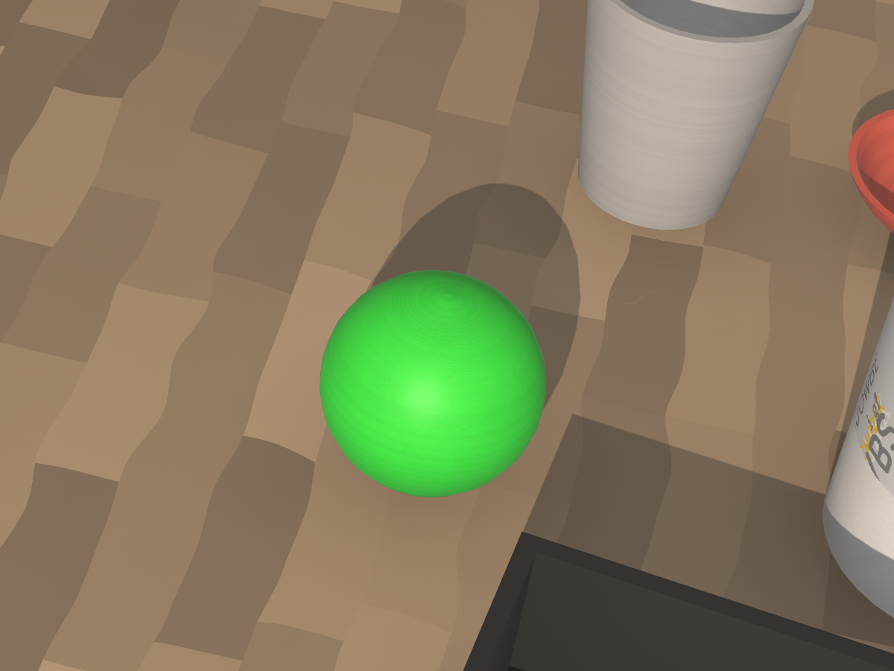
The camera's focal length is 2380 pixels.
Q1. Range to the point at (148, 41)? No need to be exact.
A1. Approximately 87 cm

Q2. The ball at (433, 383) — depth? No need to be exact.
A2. Approximately 67 cm

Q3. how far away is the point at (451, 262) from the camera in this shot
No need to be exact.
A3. Approximately 80 cm

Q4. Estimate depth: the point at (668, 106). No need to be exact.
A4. Approximately 78 cm

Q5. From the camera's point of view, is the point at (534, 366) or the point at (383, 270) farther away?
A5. The point at (383, 270)

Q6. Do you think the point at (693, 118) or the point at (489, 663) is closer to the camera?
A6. The point at (489, 663)

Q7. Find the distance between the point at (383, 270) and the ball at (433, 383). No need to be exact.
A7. Approximately 13 cm

